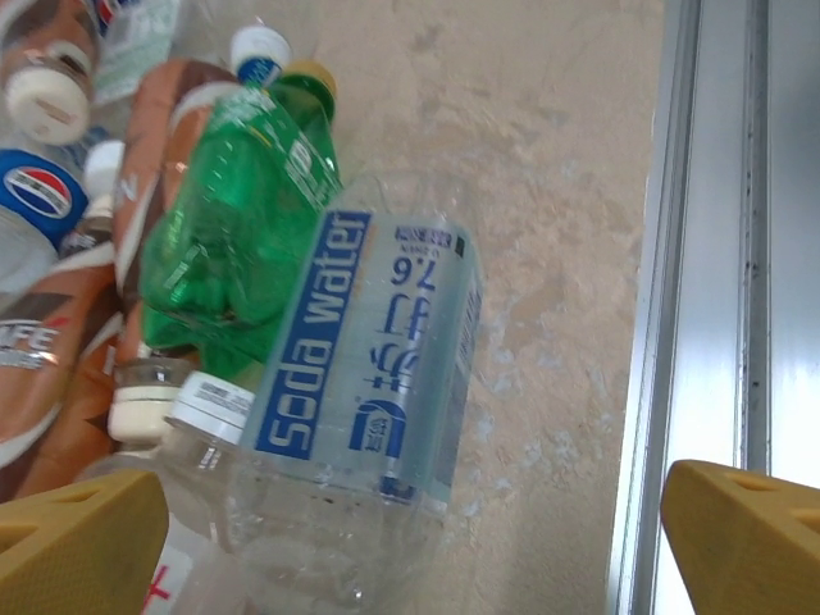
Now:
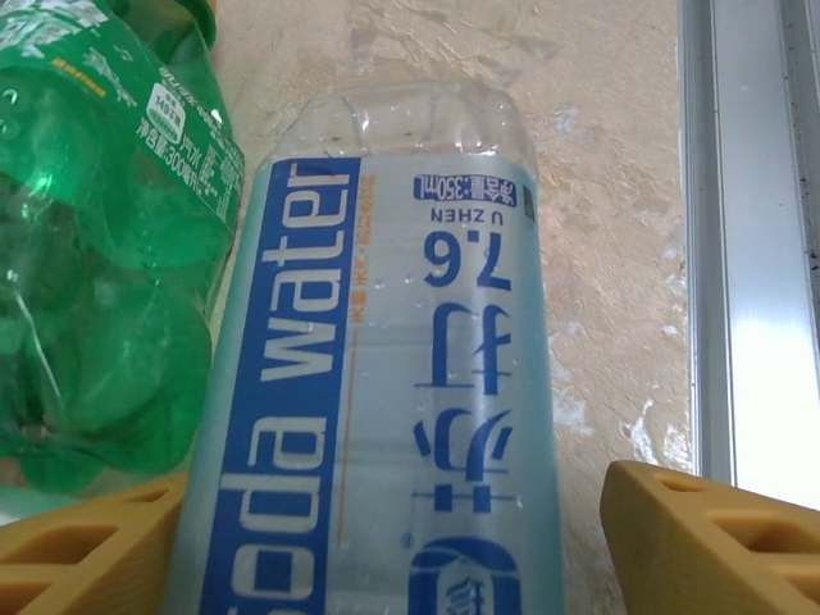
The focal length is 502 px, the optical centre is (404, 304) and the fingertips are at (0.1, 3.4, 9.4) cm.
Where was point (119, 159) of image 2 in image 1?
[275, 183]
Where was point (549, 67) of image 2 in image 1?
[560, 130]
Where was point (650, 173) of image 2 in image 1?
[623, 205]
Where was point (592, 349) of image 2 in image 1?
[570, 320]
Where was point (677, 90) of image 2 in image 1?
[650, 146]
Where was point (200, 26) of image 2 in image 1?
[324, 107]
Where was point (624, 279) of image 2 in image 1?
[596, 277]
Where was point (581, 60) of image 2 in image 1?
[583, 126]
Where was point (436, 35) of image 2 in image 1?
[481, 106]
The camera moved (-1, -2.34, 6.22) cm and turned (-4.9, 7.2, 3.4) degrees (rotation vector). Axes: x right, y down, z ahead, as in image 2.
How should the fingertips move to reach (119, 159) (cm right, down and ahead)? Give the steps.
Same point in image 1: (275, 183)
Lens distortion: small
With the camera's turn undone = (275, 183) rotated by (4.9, -7.2, -3.4) degrees = (192, 141)
Parallax in x = 192 − 119 = 73 px
Pixels from centre = 192 − 404 = -212 px
Depth = (focal length × move right − pixels from centre × move ahead) ÷ parallax = (502 × (-1) − (-212) × 6.22) ÷ 73 = (-502 − (-1318.64)) ÷ 73 = 816.64 ÷ 73 = 11.2 cm
Right of the camera ≈ -6.5 cm
Down from the camera ≈ -3.3 cm
Offset = (right, down, depth) − fingertips = (-6.5, -3.3, 11.2) − (0.1, 3.4, 9.4) = (-6.6, -6.7, 1.8) cm
Between the fingers? no
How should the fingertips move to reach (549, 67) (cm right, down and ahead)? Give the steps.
Same point in image 1: (560, 130)
Lens distortion: small
With the camera's turn undone = (560, 130) rotated by (4.9, -7.2, -3.4) degrees = (485, 79)
Parallax in x = 485 − 549 = -64 px
Pixels from centre = 485 − 404 = 81 px
Depth = (focal length × move right − pixels from centre × move ahead) ÷ parallax = (502 × (-1) − 81 × 6.22) ÷ (-64) = (-502 − 503.82) ÷ (-64) = -1005.82 ÷ (-64) = 15.7 cm
Right of the camera = (x − centre x) × depth ÷ focal length = (549 − 404) × 15.7 ÷ 502 = 4.5 cm
Down from the camera = (y − centre y) × depth ÷ focal length = (67 − 304) × 15.7 ÷ 502 = -7.4 cm
Offset = (right, down, depth) − fingertips = (4.5, -7.4, 15.7) − (0.1, 3.4, 9.4) = (4.4, -10.8, 6.3) cm
Between the fingers? no
